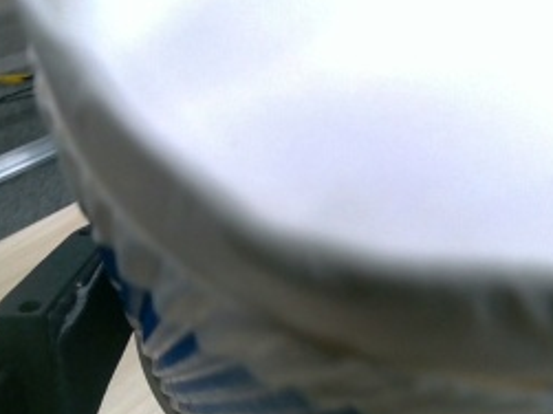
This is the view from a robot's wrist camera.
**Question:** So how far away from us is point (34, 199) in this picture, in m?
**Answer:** 1.28

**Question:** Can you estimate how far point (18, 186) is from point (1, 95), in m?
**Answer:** 0.42

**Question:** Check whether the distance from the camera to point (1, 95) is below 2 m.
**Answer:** yes

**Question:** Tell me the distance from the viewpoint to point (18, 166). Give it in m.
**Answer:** 1.33

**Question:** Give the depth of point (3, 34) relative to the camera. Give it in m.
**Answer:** 1.63

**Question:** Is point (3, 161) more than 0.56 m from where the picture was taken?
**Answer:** yes

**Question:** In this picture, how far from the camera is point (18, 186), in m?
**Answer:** 1.29

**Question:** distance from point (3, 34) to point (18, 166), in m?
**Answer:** 0.61

